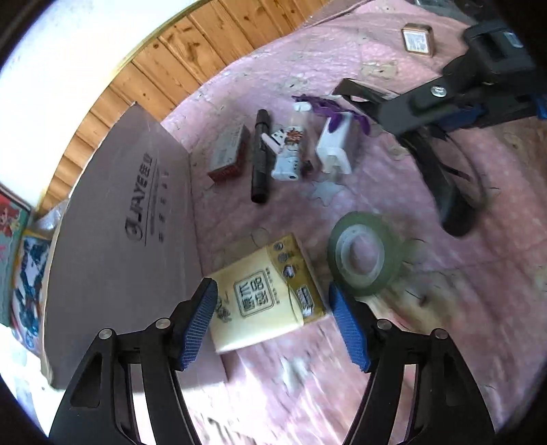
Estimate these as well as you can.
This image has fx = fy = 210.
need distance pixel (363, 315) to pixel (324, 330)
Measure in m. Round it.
0.04m.

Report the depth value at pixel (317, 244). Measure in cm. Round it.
14cm.

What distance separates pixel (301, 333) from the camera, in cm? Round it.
12cm.

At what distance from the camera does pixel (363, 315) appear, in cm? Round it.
8cm.

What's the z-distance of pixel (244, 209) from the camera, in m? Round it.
0.19m.

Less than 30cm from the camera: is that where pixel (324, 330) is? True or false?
True.

